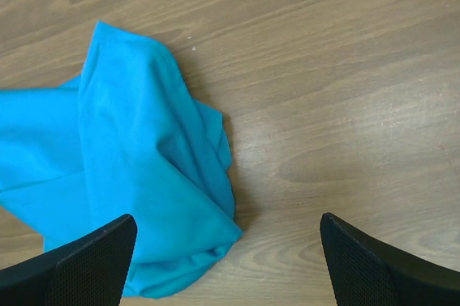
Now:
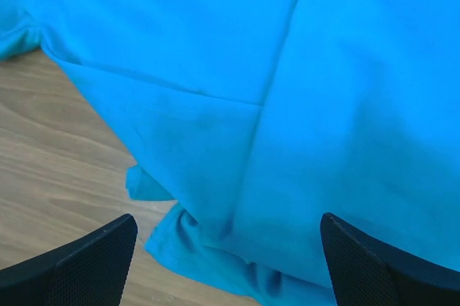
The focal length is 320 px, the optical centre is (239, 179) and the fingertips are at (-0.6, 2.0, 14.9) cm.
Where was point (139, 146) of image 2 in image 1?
[39, 225]
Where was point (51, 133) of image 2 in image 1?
[12, 240]
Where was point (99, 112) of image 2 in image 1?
[17, 216]
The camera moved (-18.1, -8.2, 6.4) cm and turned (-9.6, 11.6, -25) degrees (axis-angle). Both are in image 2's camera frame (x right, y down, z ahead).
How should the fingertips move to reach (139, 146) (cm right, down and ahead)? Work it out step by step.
Same point in image 1: (39, 225)
Lens distortion: small
Without the rotation = (39, 225) rotated by (9.6, -11.6, 25) degrees = (-56, 55)
Disparity in x = -56 − 139 = -195 px
Pixels from centre = -56 − 239 = -295 px
Depth = (focal length × move right − pixels from centre × move ahead) ÷ disparity = (320 × (-18.1) − (-295) × 6.4) ÷ (-195) = (-5792 − (-1888)) ÷ (-195) = -3904 ÷ (-195) = 20.0 cm
Right of the camera = (x − centre x) × depth ÷ focal length = (139 − 239) × 20.0 ÷ 320 = -6.2 cm
Down from the camera = (y − centre y) × depth ÷ focal length = (146 − 179) × 20.0 ÷ 320 = -2.1 cm
Offset = (right, down, depth) − fingertips = (-6.2, -2.1, 20.0) − (-0.6, 2.0, 14.9) = (-5.6, -4.1, 5.1) cm
If I closed now, would that point be between the fingertips? no
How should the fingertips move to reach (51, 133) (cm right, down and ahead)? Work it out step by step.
Same point in image 1: (12, 240)
Lens distortion: small
Without the rotation = (12, 240) rotated by (9.6, -11.6, 25) degrees = (-98, 56)
Disparity in x = -98 − 51 = -149 px
Pixels from centre = -98 − 239 = -337 px
Depth = (focal length × move right − pixels from centre × move ahead) ÷ disparity = (320 × (-18.1) − (-337) × 6.4) ÷ (-149) = (-5792 − (-2156.8)) ÷ (-149) = -3635.2 ÷ (-149) = 24.4 cm
Right of the camera ≈ -14.5 cm
Down from the camera ≈ -3.6 cm
Offset = (right, down, depth) − fingertips = (-14.5, -3.6, 24.4) − (-0.6, 2.0, 14.9) = (-13.9, -5.6, 9.5) cm
If I closed now, would that point be between the fingertips? no
